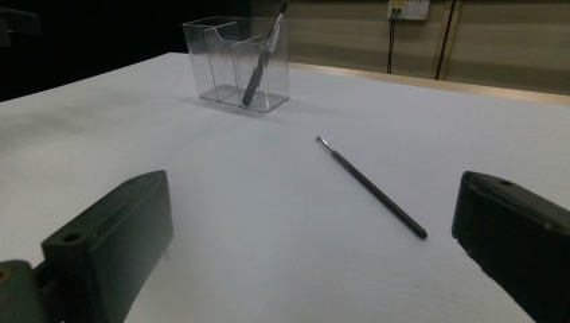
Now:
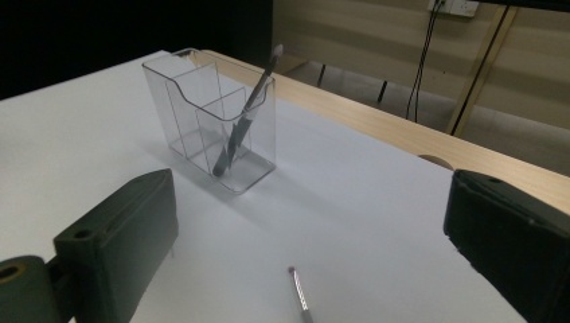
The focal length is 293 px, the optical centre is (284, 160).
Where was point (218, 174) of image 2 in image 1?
[247, 102]
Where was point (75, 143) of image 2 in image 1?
[121, 105]
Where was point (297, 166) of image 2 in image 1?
[306, 96]
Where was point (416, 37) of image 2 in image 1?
[381, 42]
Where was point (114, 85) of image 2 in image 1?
[138, 74]
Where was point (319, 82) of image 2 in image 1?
hidden
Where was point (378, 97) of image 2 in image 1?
hidden
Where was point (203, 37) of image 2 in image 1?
hidden
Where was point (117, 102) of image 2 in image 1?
[145, 82]
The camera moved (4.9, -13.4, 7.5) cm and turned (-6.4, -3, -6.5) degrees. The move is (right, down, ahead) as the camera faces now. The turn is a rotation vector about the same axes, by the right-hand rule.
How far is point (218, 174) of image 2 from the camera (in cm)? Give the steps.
Same point in image 1: (247, 102)
Lens distortion: small
Corrected for the turn = (247, 102) rotated by (6.4, 3, 6.5) degrees = (270, 64)
Shift in y = 64 - 174 = -110 px
Pixels from centre = 64 - 160 = -96 px
Depth = (focal length · move down - pixels from centre · move ahead) / shift = (293 · (-13.4) - (-96) · 7.5) / (-110) = (-3926.2 - (-720)) / (-110) = -3206.2 / (-110) = 29.1 cm
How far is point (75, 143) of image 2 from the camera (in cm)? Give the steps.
Same point in image 1: (121, 105)
Lens distortion: small
Corrected for the turn = (121, 105) rotated by (6.4, 3, 6.5) degrees = (145, 55)
Shift in y = 55 - 143 = -88 px
Pixels from centre = 55 - 160 = -105 px
Depth = (focal length · move down - pixels from centre · move ahead) / shift = (293 · (-13.4) - (-105) · 7.5) / (-88) = (-3926.2 - (-787.5)) / (-88) = -3138.7 / (-88) = 35.7 cm
